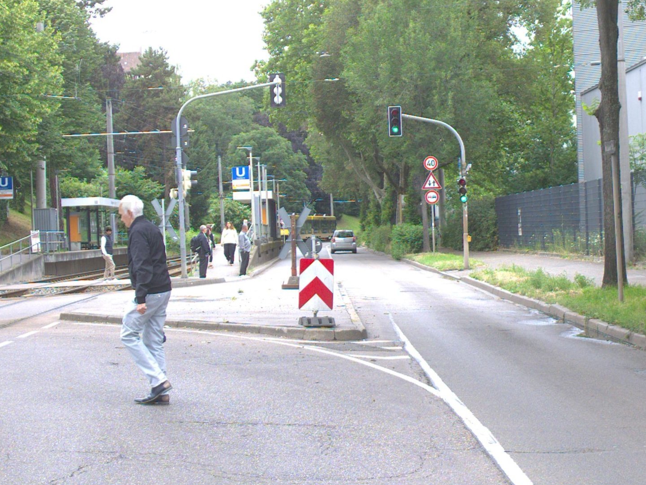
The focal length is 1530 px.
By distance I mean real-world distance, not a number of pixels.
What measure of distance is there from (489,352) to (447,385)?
4.28 m

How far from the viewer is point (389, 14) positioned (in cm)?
6850

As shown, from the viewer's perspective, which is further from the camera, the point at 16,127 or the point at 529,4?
the point at 529,4

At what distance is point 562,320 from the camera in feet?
86.9

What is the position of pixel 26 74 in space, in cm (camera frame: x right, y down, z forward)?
(-1118, -627, 5785)

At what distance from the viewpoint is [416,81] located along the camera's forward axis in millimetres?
67730

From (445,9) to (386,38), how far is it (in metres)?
2.88

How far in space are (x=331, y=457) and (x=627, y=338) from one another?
12.2m

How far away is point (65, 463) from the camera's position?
32.2 feet

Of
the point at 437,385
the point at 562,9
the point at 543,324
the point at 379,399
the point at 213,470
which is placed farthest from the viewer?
the point at 562,9

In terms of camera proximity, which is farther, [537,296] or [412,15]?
[412,15]

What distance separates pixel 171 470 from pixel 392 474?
1.39 metres

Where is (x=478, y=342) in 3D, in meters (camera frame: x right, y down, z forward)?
(2.16, 1.38, 21.31)

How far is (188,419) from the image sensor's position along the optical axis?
1228 centimetres

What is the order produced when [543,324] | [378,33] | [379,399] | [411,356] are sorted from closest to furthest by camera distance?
[379,399] → [411,356] → [543,324] → [378,33]

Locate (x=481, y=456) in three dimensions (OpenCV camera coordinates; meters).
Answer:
(1.09, 1.46, 10.54)

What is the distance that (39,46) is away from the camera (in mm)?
58331

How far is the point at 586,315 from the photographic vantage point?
2557cm

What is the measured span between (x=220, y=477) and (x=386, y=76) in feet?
193

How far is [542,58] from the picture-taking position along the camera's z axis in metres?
77.8

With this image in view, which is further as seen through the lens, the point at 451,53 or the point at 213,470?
the point at 451,53

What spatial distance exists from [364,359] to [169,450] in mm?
7899

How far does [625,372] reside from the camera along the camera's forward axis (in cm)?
1711
